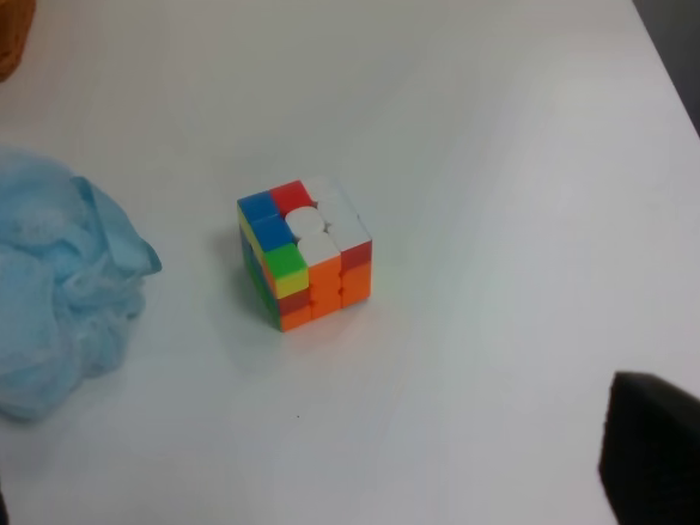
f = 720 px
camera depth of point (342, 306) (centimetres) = 35.8
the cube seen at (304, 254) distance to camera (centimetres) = 31.8
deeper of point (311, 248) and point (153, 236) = point (153, 236)
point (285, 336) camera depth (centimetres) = 34.9
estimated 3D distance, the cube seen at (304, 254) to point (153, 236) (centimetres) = 10.4
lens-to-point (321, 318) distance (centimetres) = 35.4
